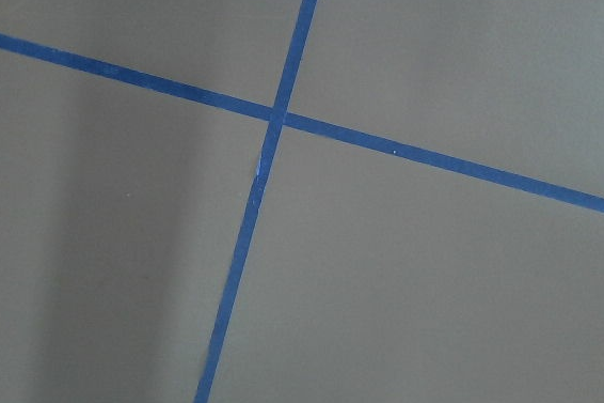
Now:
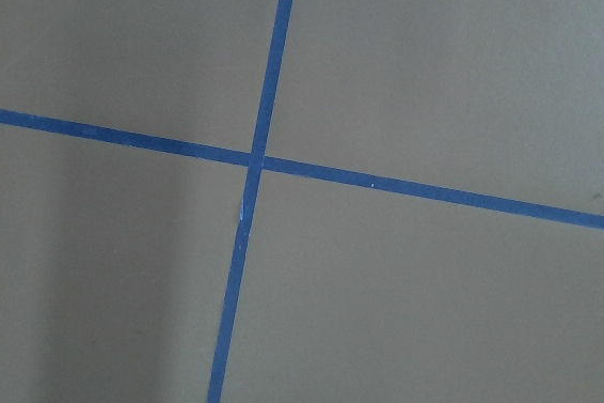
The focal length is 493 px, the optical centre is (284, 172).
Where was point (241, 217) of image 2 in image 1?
[258, 172]
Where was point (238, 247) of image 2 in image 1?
[252, 202]
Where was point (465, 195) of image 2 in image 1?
[488, 170]
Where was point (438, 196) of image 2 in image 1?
[460, 169]
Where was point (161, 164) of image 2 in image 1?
[181, 110]
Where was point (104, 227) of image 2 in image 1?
[118, 169]
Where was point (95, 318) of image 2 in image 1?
[104, 258]
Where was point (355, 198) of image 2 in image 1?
[375, 163]
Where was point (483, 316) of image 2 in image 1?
[492, 294]
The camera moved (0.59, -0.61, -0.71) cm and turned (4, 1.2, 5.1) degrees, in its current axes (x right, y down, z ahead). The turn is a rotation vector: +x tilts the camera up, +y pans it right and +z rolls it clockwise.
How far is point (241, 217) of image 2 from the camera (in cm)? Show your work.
Same point in image 1: (258, 172)
Lens distortion: small
With the camera's turn undone = (258, 172) rotated by (-4, -1.2, -5.1) degrees = (249, 209)
Shift in x = 249 − 241 = 8 px, too small to triangulate
Depth ≈ 36.0 cm
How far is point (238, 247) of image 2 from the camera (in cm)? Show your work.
Same point in image 1: (252, 202)
Lens distortion: small
With the camera's turn undone = (252, 202) rotated by (-4, -1.2, -5.1) degrees = (246, 240)
Shift in x = 246 − 238 = 8 px, too small to triangulate
Depth ≈ 36.1 cm
